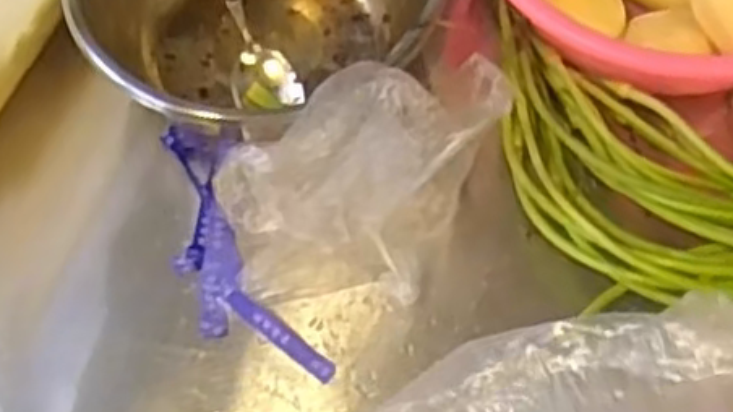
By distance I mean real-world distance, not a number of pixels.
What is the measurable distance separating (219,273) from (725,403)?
0.881 feet

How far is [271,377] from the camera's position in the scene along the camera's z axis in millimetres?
547

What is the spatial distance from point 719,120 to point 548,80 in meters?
0.11

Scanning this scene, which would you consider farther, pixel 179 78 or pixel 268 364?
pixel 179 78

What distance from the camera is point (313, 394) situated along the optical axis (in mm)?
543

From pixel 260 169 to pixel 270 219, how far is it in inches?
1.06

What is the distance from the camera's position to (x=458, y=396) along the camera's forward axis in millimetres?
482

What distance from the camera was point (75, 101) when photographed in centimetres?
65.4

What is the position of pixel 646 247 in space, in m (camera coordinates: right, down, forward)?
(0.146, 0.021, 0.546)

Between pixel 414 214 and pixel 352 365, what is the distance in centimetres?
8.9

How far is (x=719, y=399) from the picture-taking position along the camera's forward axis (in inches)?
16.96

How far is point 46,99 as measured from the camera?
63.4cm

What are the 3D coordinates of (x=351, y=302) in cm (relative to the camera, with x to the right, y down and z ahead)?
(-0.8, 5.2, 56.5)

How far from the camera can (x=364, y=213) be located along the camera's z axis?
0.49m

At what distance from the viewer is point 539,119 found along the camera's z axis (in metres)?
0.60

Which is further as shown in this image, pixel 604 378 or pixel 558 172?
pixel 558 172

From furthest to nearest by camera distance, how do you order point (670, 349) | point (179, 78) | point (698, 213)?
1. point (179, 78)
2. point (698, 213)
3. point (670, 349)

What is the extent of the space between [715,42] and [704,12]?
0.061 ft

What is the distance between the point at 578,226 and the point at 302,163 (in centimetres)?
16.2

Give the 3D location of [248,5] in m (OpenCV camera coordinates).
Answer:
(-0.073, -0.124, 0.643)

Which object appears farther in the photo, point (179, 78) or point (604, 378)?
point (179, 78)

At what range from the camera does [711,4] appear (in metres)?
0.57

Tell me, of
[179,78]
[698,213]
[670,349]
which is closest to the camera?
[670,349]
